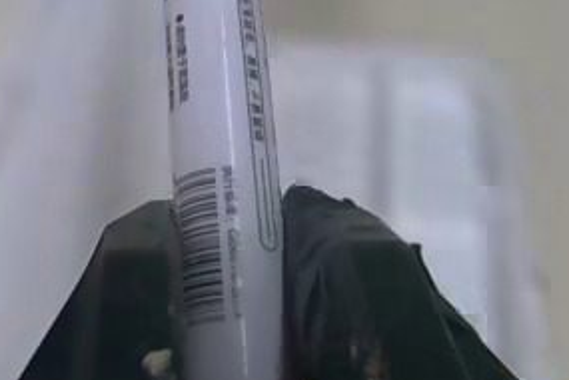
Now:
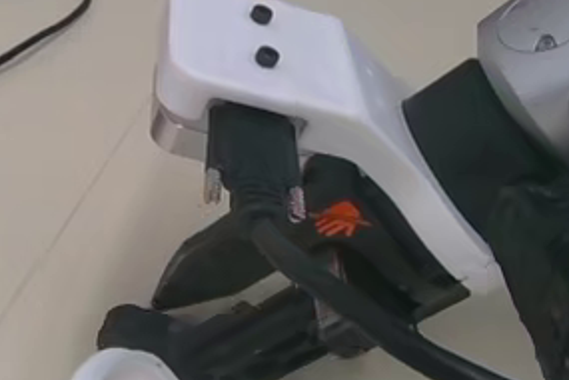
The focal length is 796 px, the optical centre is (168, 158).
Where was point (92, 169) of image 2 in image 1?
out of view
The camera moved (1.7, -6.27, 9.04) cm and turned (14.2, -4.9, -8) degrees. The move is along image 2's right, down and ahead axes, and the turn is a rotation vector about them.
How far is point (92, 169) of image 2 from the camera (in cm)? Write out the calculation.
In image 1: out of view, so can't triangulate
Depth ~ 36.7 cm
